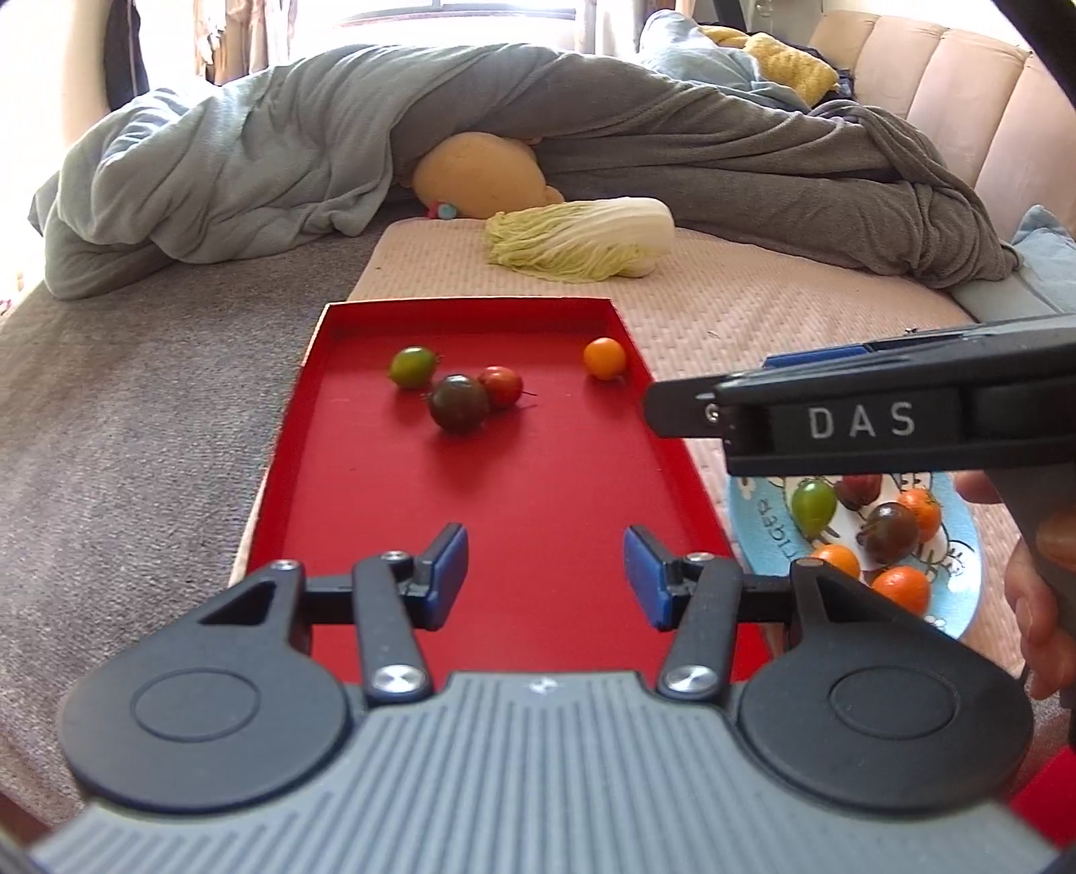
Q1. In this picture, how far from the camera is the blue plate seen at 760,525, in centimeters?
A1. Around 28.5 cm.

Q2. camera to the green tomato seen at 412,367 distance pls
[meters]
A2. Around 0.342 m.

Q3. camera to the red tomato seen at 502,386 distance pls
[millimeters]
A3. Around 332 mm.

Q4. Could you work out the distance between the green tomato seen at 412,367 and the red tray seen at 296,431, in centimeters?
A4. Around 9.3 cm.

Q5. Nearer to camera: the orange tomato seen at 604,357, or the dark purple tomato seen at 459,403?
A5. The dark purple tomato.

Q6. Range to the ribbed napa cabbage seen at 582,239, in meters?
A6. Around 0.487 m.

